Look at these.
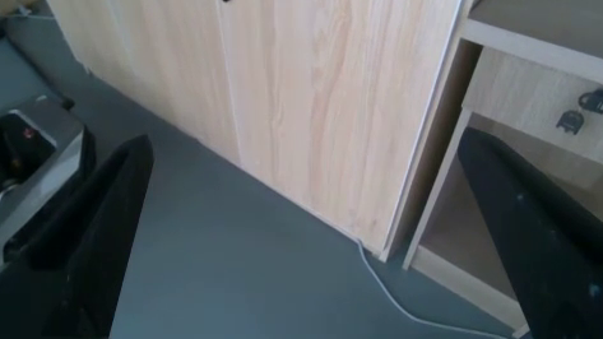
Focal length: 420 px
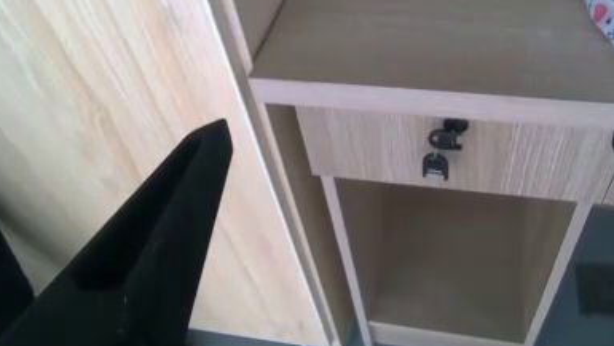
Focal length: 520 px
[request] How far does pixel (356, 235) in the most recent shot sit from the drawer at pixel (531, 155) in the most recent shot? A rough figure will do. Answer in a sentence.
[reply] Measured point to point, the drawer at pixel (531, 155) in the most recent shot and pixel (356, 235) in the most recent shot are 30 cm apart.
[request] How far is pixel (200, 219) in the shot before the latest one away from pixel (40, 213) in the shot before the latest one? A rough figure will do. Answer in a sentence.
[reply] Going straight from pixel (200, 219) in the shot before the latest one to pixel (40, 213) in the shot before the latest one covers 37 cm.
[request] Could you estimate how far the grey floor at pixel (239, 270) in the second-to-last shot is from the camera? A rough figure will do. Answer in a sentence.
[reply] The camera is separated from the grey floor at pixel (239, 270) in the second-to-last shot by 100 cm.
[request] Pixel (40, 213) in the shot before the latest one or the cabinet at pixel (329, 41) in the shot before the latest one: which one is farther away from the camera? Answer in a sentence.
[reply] When pixel (40, 213) in the shot before the latest one and the cabinet at pixel (329, 41) in the shot before the latest one are compared by camera distance, the farther is pixel (40, 213) in the shot before the latest one.
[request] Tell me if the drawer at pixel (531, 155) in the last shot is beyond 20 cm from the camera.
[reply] yes
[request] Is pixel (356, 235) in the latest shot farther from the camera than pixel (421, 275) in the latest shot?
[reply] no
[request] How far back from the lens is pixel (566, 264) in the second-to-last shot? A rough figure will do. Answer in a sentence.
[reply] From the lens, pixel (566, 264) in the second-to-last shot is about 9 cm away.
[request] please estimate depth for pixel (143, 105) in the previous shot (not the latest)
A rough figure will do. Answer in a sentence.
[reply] Along the camera's viewing axis, pixel (143, 105) in the previous shot (not the latest) is 120 cm out.
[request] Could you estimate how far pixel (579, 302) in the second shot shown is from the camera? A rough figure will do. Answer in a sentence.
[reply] The estimated depth of pixel (579, 302) in the second shot shown from the camera is 94 cm.
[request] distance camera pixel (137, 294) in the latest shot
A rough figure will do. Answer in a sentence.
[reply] Pixel (137, 294) in the latest shot is at a depth of 9 cm.
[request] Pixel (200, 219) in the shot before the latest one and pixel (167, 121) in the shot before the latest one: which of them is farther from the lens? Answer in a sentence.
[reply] Of pixel (200, 219) in the shot before the latest one and pixel (167, 121) in the shot before the latest one, the more distant from the viewpoint is pixel (167, 121) in the shot before the latest one.
